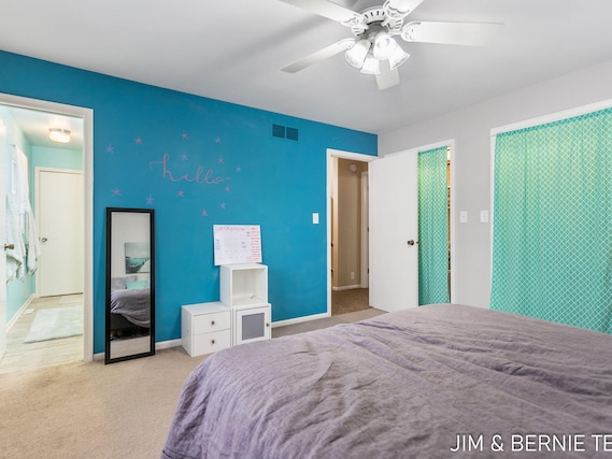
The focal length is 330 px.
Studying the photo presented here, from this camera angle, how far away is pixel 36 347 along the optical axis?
3116mm

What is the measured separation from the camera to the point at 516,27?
2.12m

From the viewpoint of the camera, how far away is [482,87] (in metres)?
3.02

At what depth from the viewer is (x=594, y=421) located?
0.82 metres

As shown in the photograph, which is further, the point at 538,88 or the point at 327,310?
the point at 327,310

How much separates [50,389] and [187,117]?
8.08ft

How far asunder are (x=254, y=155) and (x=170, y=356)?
213cm

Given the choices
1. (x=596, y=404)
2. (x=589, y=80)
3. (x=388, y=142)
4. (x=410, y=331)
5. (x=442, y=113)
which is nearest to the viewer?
(x=596, y=404)

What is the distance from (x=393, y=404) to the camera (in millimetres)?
903

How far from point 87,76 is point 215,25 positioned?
4.56ft

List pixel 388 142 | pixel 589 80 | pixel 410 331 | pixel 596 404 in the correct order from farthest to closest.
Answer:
1. pixel 388 142
2. pixel 589 80
3. pixel 410 331
4. pixel 596 404

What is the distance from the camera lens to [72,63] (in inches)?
104

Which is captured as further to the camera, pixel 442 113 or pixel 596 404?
pixel 442 113

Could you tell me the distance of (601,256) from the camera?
256 cm

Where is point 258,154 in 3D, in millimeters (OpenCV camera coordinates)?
(-516, -823, 3600)

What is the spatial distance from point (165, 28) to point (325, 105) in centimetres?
174

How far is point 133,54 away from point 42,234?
416cm

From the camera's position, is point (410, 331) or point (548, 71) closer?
point (410, 331)

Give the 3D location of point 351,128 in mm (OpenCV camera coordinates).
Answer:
(595, -1327, 4306)

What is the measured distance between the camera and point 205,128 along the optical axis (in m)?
3.30

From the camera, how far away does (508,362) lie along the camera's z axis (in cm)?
115

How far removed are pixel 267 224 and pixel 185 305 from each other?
1.19 meters

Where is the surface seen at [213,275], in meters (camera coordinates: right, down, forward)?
(-0.94, 0.47, 3.35)
